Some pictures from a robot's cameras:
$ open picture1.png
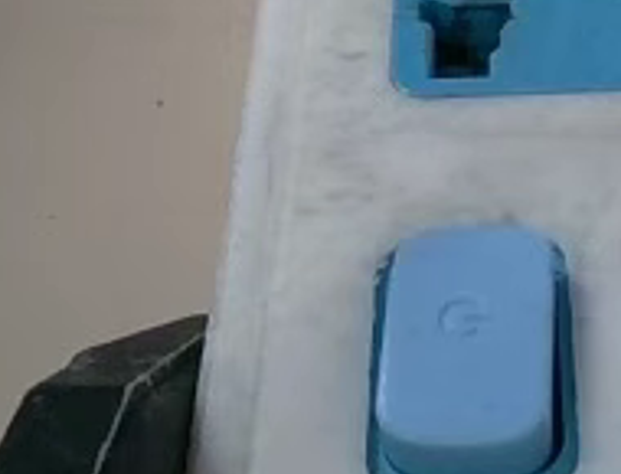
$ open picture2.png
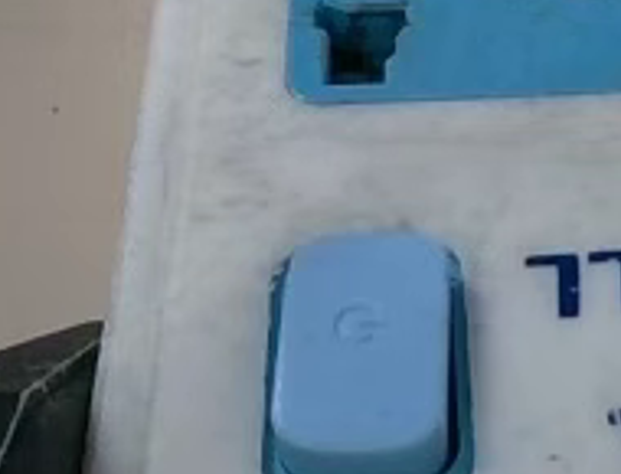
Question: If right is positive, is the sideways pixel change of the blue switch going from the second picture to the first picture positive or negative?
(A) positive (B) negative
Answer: (A) positive

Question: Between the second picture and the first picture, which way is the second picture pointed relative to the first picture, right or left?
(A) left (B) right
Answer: (B) right

